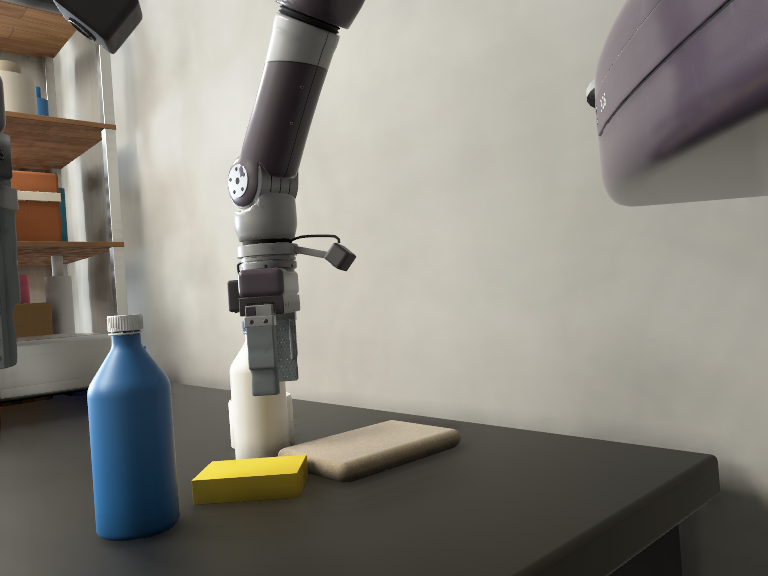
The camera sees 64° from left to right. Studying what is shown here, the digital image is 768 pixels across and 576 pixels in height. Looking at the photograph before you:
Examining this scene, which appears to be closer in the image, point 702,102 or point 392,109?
point 702,102

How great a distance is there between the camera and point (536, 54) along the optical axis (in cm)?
94.7

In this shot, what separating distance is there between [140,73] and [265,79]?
1.689 m

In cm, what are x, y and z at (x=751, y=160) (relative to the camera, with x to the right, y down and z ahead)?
(16.0, -5.6, 26.7)

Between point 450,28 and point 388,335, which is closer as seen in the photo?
point 450,28

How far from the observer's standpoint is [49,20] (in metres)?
2.254

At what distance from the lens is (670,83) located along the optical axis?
220mm

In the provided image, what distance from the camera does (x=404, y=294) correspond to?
1.187m

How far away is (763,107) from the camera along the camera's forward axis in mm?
183

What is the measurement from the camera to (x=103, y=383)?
0.601 metres

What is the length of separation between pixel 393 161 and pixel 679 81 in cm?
99.9

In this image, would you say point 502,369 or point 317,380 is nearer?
point 502,369

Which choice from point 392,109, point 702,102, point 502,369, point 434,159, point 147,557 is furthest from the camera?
point 392,109

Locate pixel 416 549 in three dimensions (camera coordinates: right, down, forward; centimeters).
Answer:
(2.8, 22.5, 52.8)

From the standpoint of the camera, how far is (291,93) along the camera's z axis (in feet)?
2.093

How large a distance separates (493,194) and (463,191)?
66 millimetres

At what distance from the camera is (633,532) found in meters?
0.586

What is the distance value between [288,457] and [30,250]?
1626 mm

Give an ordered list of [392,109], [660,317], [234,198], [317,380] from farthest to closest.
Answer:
[317,380], [392,109], [660,317], [234,198]

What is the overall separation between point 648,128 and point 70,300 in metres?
2.215

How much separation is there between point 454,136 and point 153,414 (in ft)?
2.310

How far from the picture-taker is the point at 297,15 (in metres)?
0.613

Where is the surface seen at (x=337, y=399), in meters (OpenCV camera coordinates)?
(-0.103, 0.247, 1.360)
